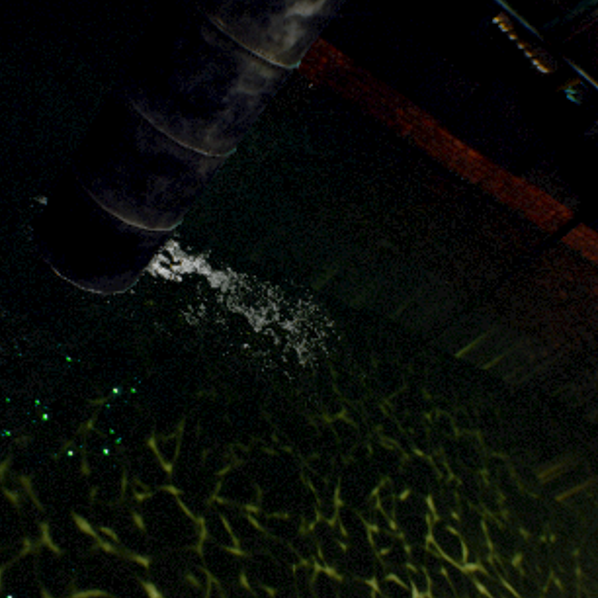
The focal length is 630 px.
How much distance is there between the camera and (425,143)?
939 cm

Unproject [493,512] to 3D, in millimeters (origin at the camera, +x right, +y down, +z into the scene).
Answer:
(3495, 3920, 12053)

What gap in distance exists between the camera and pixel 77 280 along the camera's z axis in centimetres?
313

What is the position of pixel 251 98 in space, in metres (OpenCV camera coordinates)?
(-0.22, -0.85, 2.63)

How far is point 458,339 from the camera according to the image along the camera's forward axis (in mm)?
12708

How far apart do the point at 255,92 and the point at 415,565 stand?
9.10 m

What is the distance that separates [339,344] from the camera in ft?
37.3

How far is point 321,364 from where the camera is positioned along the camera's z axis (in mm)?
10853

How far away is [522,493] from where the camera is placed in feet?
42.6

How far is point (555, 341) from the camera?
13.2 m

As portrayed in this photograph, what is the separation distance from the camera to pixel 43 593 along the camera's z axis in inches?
240

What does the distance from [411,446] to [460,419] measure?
5.64ft

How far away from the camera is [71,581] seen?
20.8 ft

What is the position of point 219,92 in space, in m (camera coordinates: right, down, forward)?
(-0.34, -0.85, 2.54)
